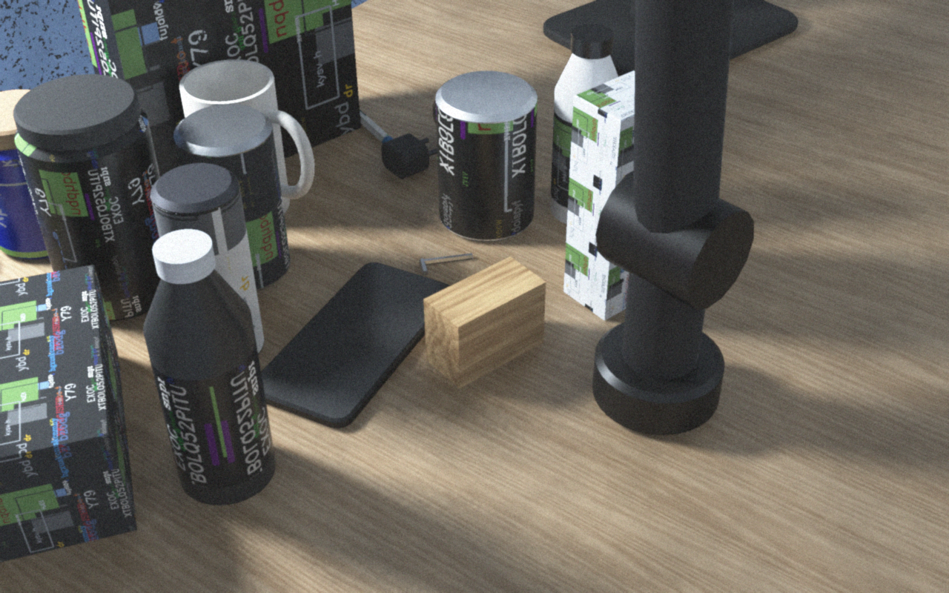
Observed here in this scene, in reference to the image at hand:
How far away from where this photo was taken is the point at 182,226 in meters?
0.686

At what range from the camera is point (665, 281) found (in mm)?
644

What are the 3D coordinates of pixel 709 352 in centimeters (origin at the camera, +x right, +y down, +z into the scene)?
(14.7, 3.5, 72.2)

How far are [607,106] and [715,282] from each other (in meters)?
0.138

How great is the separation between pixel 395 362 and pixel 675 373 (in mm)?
183

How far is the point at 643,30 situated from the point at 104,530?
15.81 inches

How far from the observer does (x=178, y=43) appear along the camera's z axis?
85.3cm

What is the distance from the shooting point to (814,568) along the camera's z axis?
634 millimetres

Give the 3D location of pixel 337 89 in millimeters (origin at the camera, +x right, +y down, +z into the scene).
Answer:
(-116, -175, 973)

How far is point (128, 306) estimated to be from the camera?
31.27 inches

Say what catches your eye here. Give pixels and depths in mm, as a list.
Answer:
- jar (93,183): 731 mm
- hex key (442,260): 854 mm

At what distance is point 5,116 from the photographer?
0.811 meters

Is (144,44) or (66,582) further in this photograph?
(144,44)

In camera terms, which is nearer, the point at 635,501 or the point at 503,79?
the point at 635,501

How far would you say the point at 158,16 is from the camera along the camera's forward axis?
83.2 centimetres

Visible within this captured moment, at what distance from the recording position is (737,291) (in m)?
0.826

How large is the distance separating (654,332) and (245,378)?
0.239m

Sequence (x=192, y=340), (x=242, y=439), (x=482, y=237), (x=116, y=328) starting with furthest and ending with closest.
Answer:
(x=482, y=237)
(x=116, y=328)
(x=242, y=439)
(x=192, y=340)
